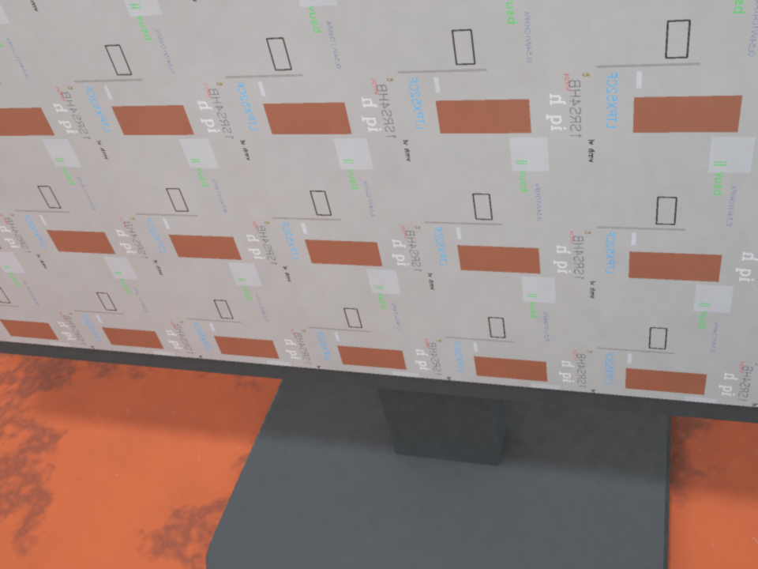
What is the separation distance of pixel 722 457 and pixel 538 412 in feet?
0.304

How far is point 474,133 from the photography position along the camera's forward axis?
0.280 m

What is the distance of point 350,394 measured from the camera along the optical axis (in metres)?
0.479

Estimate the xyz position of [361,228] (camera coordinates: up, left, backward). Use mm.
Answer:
(21, 7, -323)

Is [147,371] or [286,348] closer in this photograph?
[286,348]

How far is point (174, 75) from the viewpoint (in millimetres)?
295

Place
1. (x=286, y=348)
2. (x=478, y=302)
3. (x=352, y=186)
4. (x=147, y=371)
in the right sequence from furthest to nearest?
(x=147, y=371) → (x=286, y=348) → (x=478, y=302) → (x=352, y=186)

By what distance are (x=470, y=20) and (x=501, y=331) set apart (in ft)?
0.445

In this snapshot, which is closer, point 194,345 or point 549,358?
point 549,358

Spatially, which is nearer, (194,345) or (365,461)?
(194,345)

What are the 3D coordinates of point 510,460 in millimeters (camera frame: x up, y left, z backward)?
(-90, -67, -428)

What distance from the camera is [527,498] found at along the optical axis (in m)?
0.410

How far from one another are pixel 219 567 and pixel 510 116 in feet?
0.879

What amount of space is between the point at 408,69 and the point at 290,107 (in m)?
0.047

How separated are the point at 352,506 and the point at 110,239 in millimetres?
177

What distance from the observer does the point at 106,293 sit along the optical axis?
395mm

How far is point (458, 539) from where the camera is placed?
0.400 metres

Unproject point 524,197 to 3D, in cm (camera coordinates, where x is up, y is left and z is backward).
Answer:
(3.0, -5.1, -29.3)

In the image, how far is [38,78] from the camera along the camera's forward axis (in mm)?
313

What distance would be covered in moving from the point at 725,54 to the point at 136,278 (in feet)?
0.853

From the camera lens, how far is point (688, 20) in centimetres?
23.5

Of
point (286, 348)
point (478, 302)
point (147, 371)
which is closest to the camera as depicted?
point (478, 302)

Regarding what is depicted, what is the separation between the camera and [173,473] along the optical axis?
0.473m
